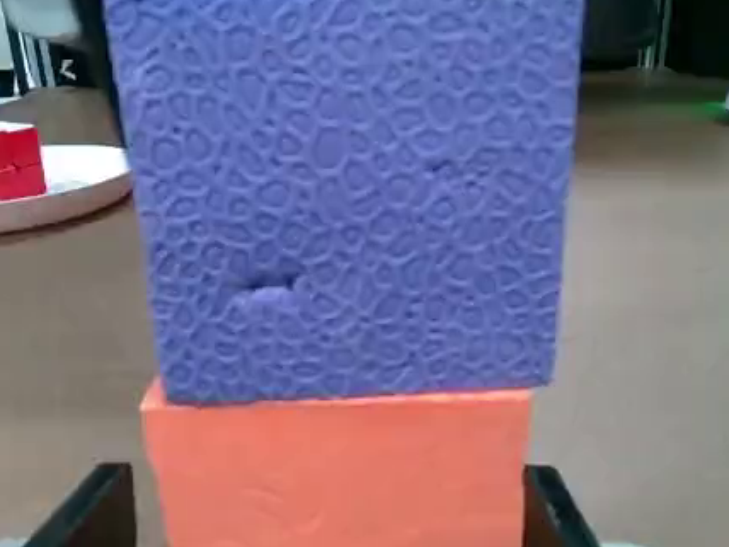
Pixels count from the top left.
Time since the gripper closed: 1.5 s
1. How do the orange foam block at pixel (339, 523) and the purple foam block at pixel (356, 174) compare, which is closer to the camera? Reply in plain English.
Weighing the orange foam block at pixel (339, 523) against the purple foam block at pixel (356, 174) for camera distance, the nearer is the purple foam block.
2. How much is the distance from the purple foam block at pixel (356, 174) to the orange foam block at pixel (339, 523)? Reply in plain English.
A straight line from the purple foam block at pixel (356, 174) to the orange foam block at pixel (339, 523) would be 5.9 cm long.
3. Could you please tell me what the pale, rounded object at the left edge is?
It is a white plate.
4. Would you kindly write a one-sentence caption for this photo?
A textured purple block rests on top of an orange block between dark gripper fingers.
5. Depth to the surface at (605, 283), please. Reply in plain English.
Seen from the camera, the surface at (605, 283) lies at a depth of 30.1 cm.
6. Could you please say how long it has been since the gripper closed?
1.5 seconds
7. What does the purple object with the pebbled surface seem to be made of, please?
Soft foam
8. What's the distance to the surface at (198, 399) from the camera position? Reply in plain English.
In this image, the depth of the surface at (198, 399) is roughly 10.0 cm.
